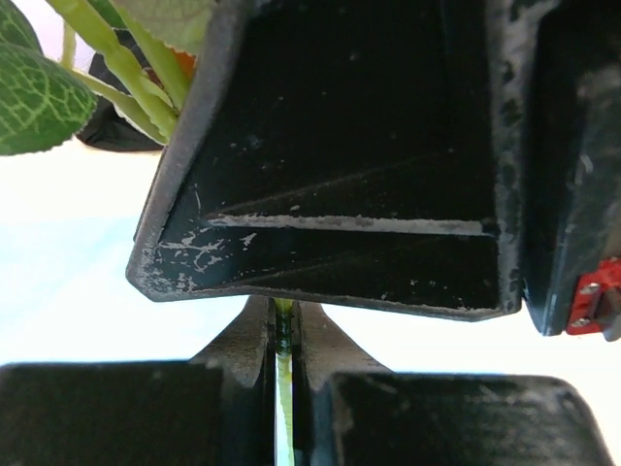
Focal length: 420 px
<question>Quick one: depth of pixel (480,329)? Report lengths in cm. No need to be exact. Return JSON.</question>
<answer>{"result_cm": 37}</answer>
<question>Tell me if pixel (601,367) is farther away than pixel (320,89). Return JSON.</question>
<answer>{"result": true}</answer>
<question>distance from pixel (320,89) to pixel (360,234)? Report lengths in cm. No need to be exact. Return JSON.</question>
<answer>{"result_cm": 3}</answer>
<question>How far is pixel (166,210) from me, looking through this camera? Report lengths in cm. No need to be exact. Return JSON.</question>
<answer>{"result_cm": 7}</answer>
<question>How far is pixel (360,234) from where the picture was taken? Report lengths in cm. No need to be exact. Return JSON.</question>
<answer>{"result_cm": 8}</answer>
